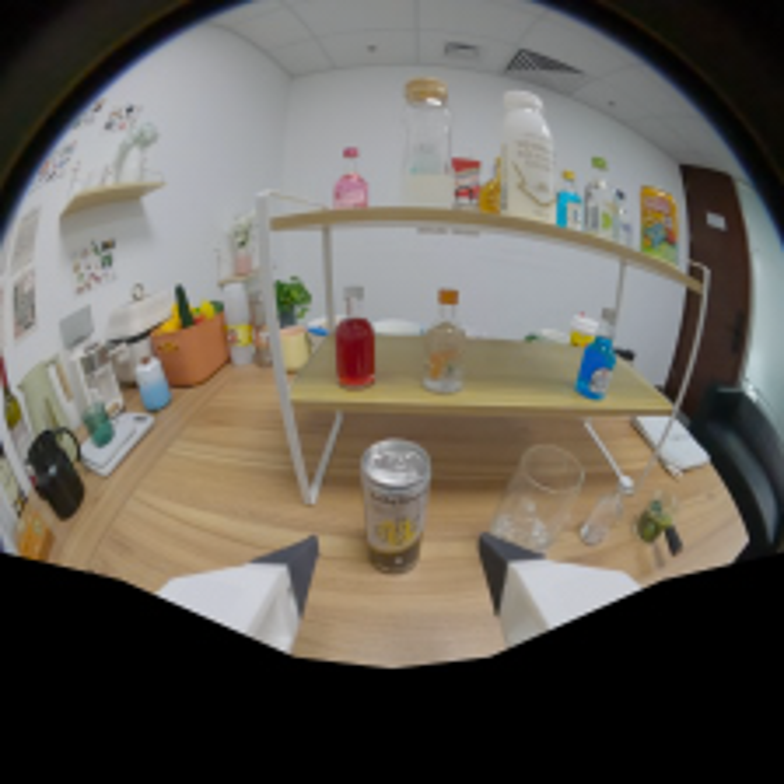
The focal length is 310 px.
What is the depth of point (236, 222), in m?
1.135
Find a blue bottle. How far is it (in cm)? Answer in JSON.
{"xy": [596, 365], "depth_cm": 26.8}
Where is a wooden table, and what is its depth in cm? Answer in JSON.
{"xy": [229, 498], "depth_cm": 36.1}
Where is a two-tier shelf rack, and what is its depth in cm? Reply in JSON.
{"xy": [509, 372], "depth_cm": 34.1}
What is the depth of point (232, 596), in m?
0.064
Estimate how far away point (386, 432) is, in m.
0.506
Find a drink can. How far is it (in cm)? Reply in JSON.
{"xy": [397, 505], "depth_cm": 21.7}
